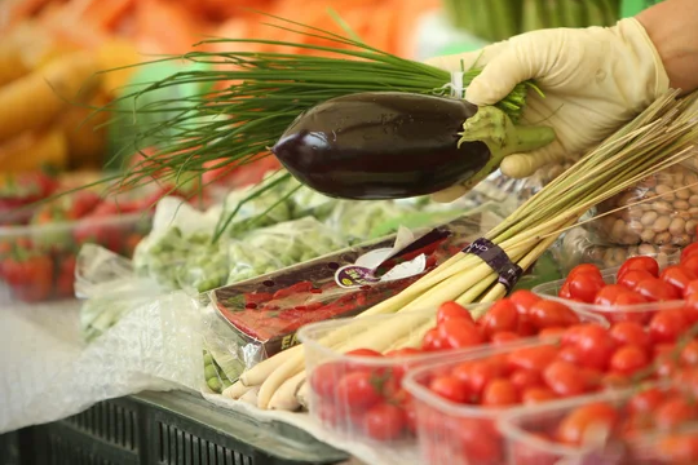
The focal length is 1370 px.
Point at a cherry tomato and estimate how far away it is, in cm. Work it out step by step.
Position in the image: (587, 424)
Endpoints: (556, 437), (617, 411)
Span in the image = sqrt((617 - 556)^2 + (437 - 411)^2) = 66 px
Actual span: about 3.3 cm
Distance from the camera = focal length * actual span / span in the image = 1370 * 3.3 / 66 = 68.5 cm
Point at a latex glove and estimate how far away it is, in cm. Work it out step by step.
Position in the image: (569, 85)
Endpoints: (465, 98), (662, 65)
Span in the image = sqrt((662 - 465)^2 + (98 - 65)^2) = 200 px
Actual span: about 14.7 cm
Distance from the camera = focal length * actual span / span in the image = 1370 * 14.7 / 200 = 100.7 cm
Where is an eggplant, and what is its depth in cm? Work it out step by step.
Position in the image: (400, 144)
Endpoints: (273, 151), (552, 136)
Span in the image = sqrt((552 - 273)^2 + (151 - 136)^2) = 279 px
Actual span: about 19.0 cm
Distance from the camera = focal length * actual span / span in the image = 1370 * 19.0 / 279 = 93.3 cm
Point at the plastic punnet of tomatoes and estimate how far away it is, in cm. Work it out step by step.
Position in the image: (401, 348)
Endpoints: (310, 394), (600, 319)
Span in the image = sqrt((600 - 310)^2 + (394 - 319)^2) = 300 px
Actual span: about 17.6 cm
Distance from the camera = focal length * actual span / span in the image = 1370 * 17.6 / 300 = 80.4 cm
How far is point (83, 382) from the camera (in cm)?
99.9
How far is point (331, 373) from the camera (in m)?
0.798
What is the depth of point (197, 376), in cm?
94.2
